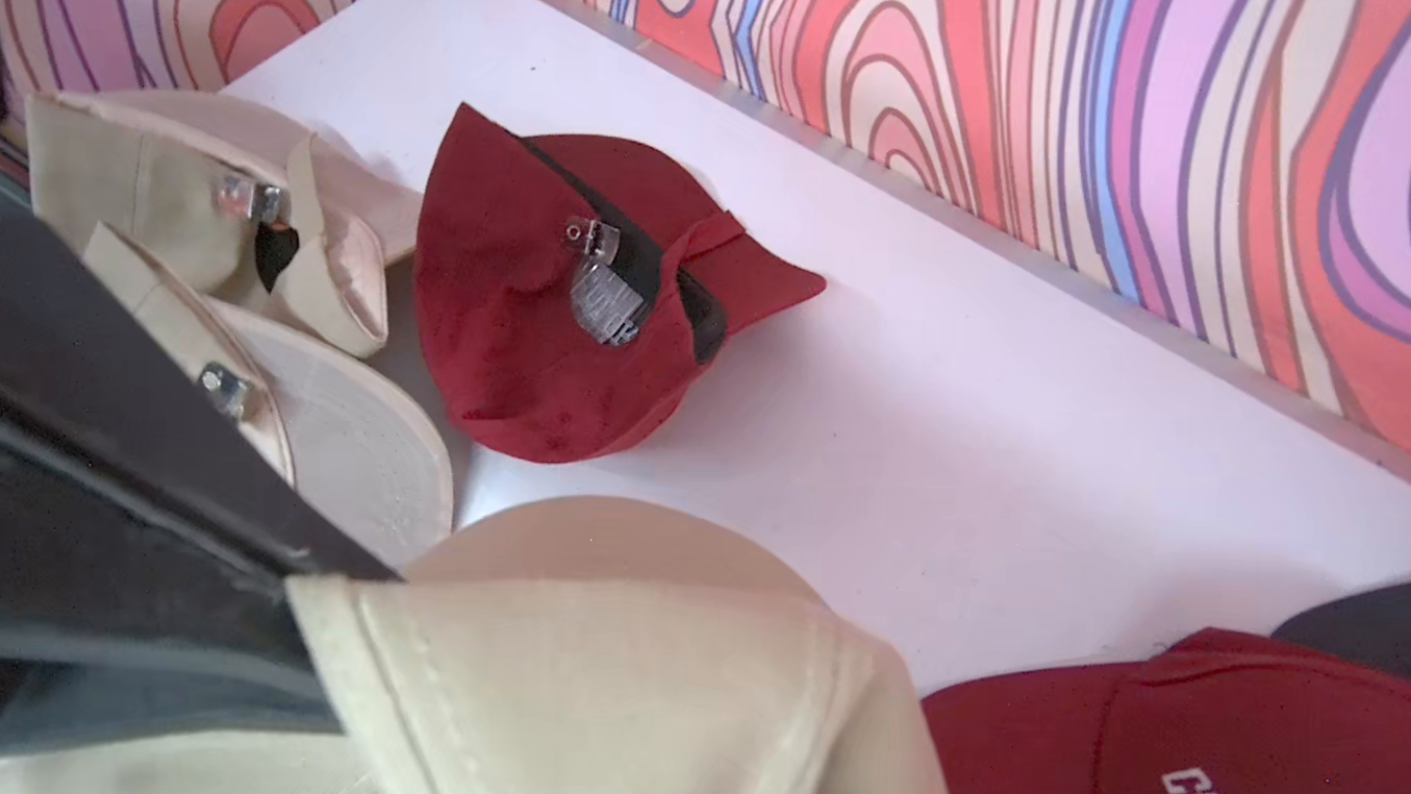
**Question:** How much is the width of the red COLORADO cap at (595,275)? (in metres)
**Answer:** ~0.178 m

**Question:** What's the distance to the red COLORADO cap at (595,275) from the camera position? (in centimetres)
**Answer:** ~41.4 cm

